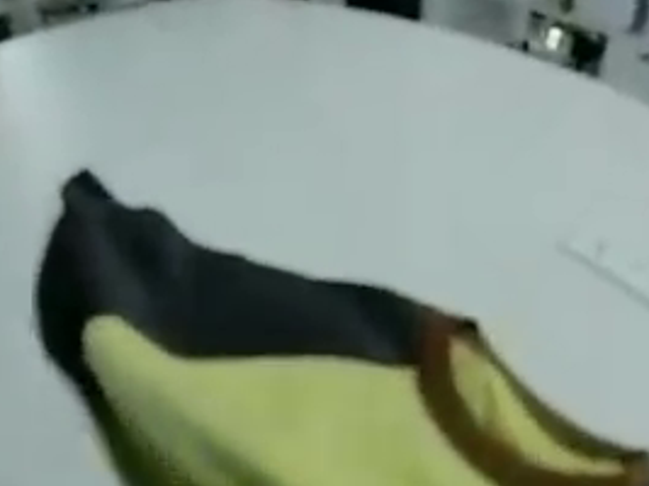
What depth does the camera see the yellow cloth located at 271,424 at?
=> 20.8 centimetres
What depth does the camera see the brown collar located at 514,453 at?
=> 19.3 centimetres
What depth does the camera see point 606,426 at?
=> 20.6 centimetres
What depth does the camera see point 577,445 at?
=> 19.7 centimetres
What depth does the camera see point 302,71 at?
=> 66.0 centimetres
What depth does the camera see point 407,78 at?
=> 63.5 centimetres
